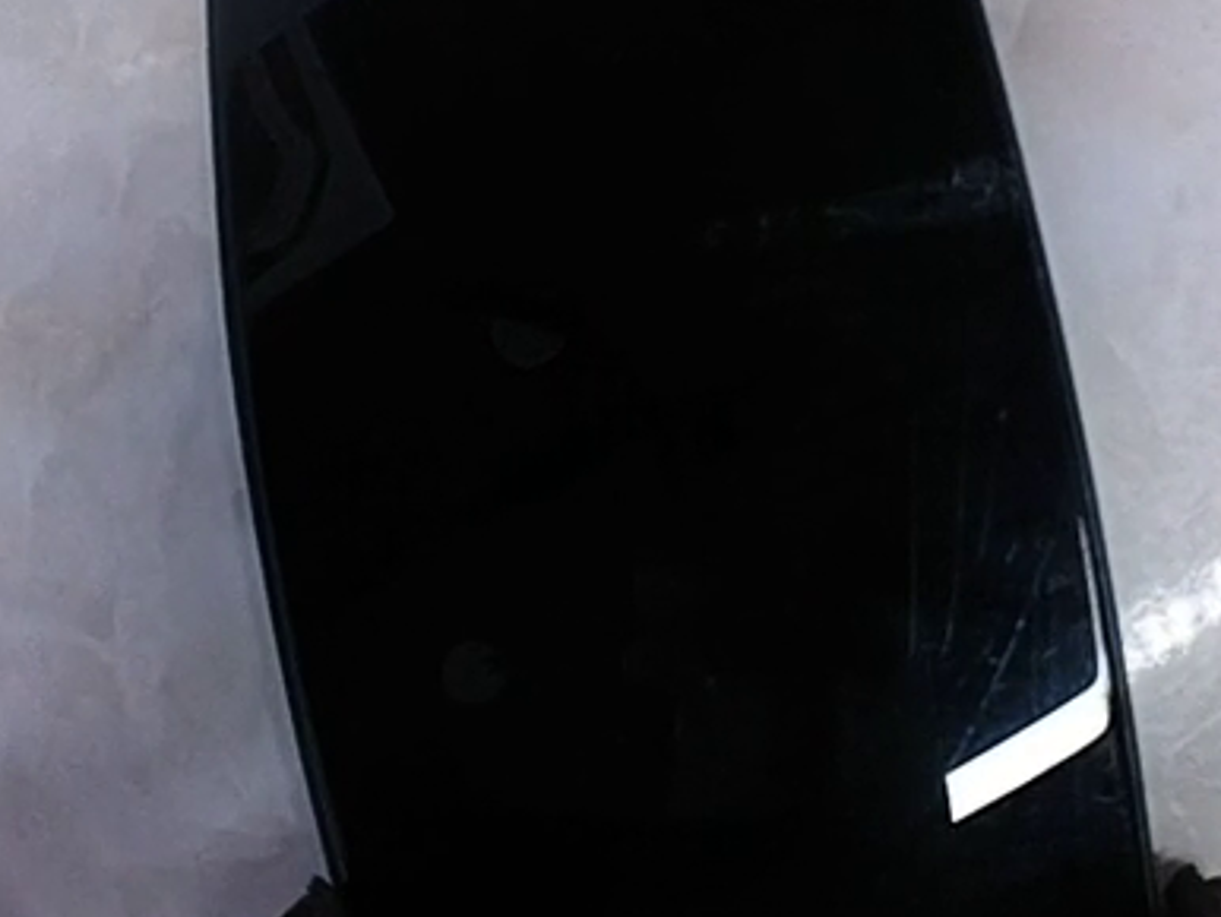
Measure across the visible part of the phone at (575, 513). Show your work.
Actual span ≈ 7.1 cm
Edge pixels: (266, 570), (1076, 423)
Span in the image = √((1076 - 266)² + (570 - 423)²) = 823 px
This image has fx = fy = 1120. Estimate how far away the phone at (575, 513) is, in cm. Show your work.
Depth = focal length · actual span / span in the image = 1120 · 7.1 / 823 = 9.7 cm
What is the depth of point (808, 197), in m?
0.092
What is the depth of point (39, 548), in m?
0.101
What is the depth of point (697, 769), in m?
0.089
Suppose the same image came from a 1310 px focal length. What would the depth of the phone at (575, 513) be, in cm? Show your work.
Depth = focal length · actual span / span in the image = 1310 · 7.1 / 823 = 11.3 cm
